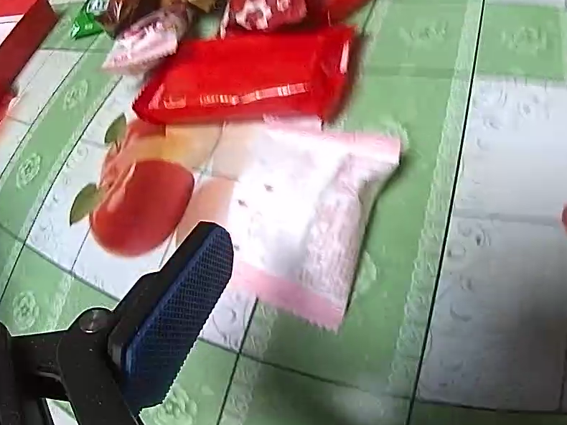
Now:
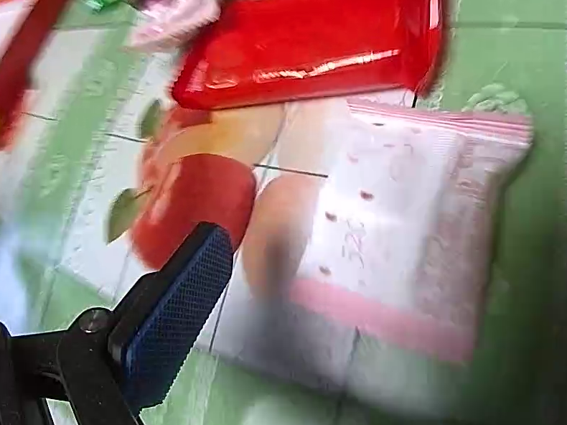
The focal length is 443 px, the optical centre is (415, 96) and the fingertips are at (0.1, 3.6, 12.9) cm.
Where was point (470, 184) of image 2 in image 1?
[347, 185]
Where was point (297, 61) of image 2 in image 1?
[233, 90]
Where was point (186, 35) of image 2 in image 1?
[151, 63]
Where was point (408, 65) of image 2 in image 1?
[318, 99]
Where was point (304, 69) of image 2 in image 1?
[238, 97]
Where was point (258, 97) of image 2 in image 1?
[201, 117]
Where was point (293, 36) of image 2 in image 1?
[233, 71]
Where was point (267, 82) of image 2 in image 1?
[209, 106]
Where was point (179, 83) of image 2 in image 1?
[141, 102]
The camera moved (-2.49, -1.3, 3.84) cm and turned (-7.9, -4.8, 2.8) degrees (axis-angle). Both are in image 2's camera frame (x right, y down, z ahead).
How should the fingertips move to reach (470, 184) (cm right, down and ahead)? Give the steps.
In image 1: (347, 185)
Lens distortion: small
Corrected for the turn = (347, 185) rotated by (7.9, 4.8, -2.8) degrees = (388, 124)
Disparity in x = 388 - 470 = -82 px
Pixels from centre = 388 - 415 = -27 px
Depth = (focal length · move right - pixels from centre · move ahead) / disparity = (443 · (-2.49) - (-27) · 3.84) / (-82) = (-1103.07 - (-103.68)) / (-82) = -999.39 / (-82) = 12.2 cm
Right of the camera = (x - centre x) · depth / focal length = (470 - 415) · 12.2 / 443 = 1.5 cm
Down from the camera = (y - centre y) · depth / focal length = (184 - 96) · 12.2 / 443 = 2.4 cm
Offset = (right, down, depth) - fingertips = (1.5, 2.4, 12.2) - (0.1, 3.6, 12.9) = (1.4, -1.2, -0.7) cm
Between the fingers? maybe
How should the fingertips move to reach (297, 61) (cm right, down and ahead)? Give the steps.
In image 1: (233, 90)
Lens distortion: too large to triangulate
Estimated depth ≈ 15.3 cm
Right of the camera ≈ -4.2 cm
Down from the camera ≈ -1.3 cm
Offset = (right, down, depth) - fingertips = (-4.2, -1.3, 15.3) - (0.1, 3.6, 12.9) = (-4.3, -4.9, 2.4) cm
Between the fingers? no
